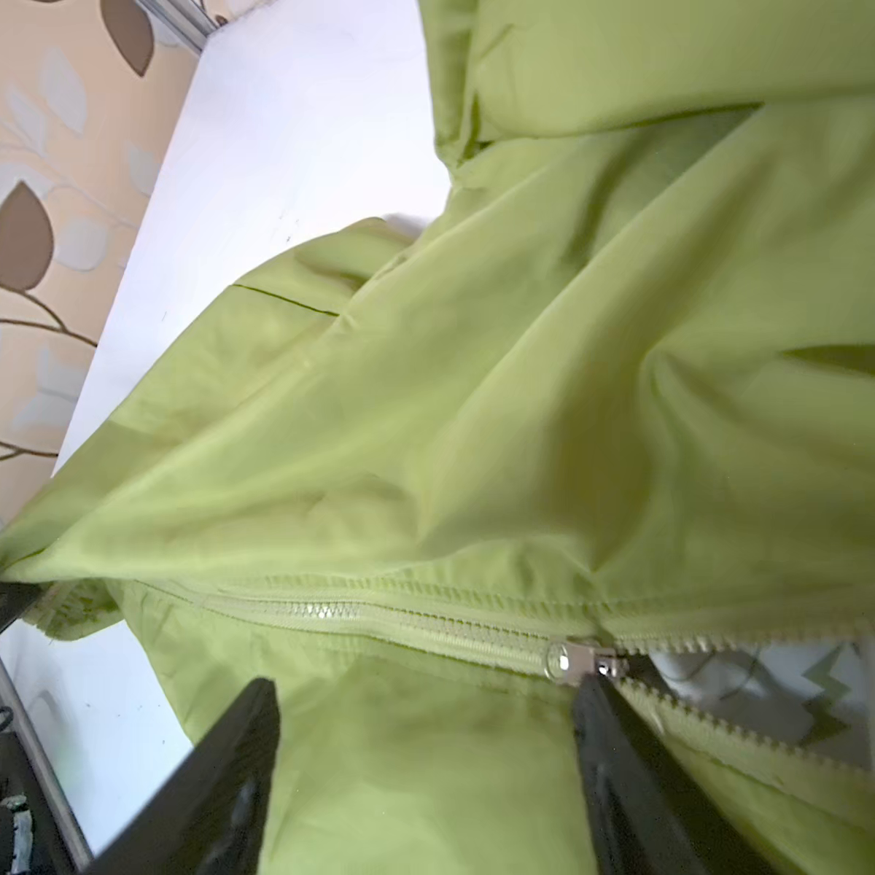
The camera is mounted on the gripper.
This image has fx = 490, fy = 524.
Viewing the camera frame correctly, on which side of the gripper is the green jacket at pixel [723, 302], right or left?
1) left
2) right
2
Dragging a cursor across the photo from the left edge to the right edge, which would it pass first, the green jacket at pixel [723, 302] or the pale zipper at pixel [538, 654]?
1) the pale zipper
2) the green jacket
1
